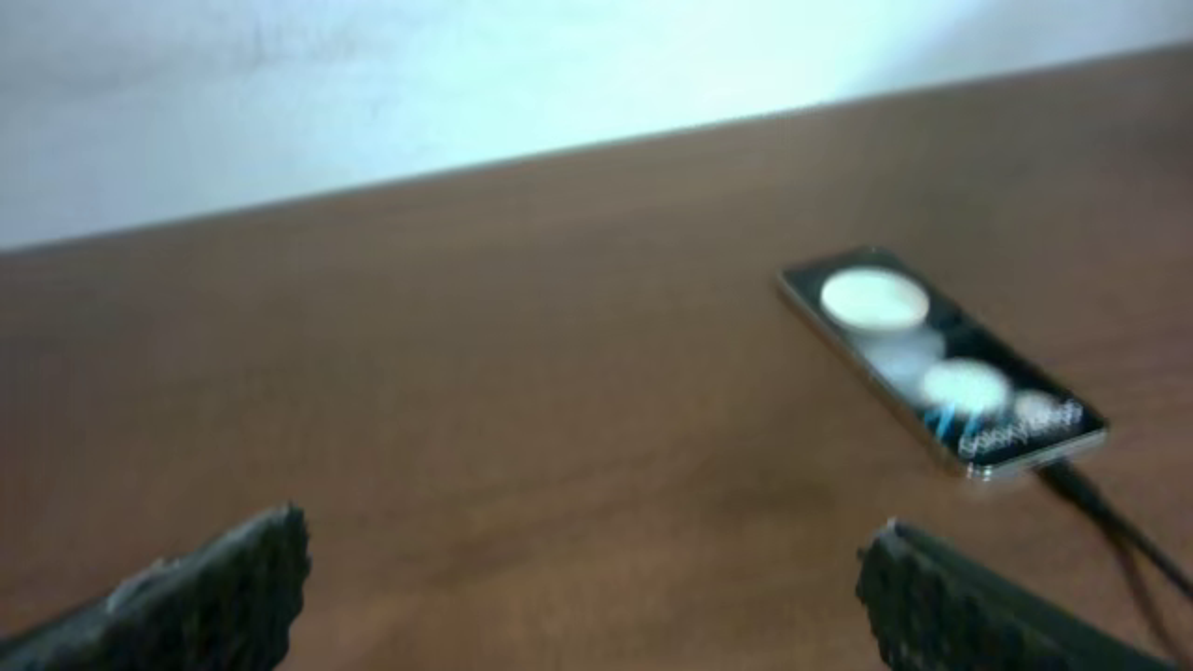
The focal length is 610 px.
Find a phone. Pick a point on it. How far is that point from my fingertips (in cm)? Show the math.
Where the fingertips would meet: pixel (591, 551), depth ≈ 9.5 cm
Phone: pixel (1003, 420), depth ≈ 26.5 cm
Ahead = object depth - fingertip depth = 26.5 - 9.5 = 17.0 cm
Right of the fingertips ≈ 18.0 cm
Down from the fingertips ≈ 0.3 cm
Straight-line distance = √(ahead² + right² + down²) = √(17.0² + 18.0² + 0.3²) = 24.8 cm
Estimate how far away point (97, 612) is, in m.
0.063
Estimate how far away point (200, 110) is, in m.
0.508
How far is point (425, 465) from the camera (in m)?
0.293
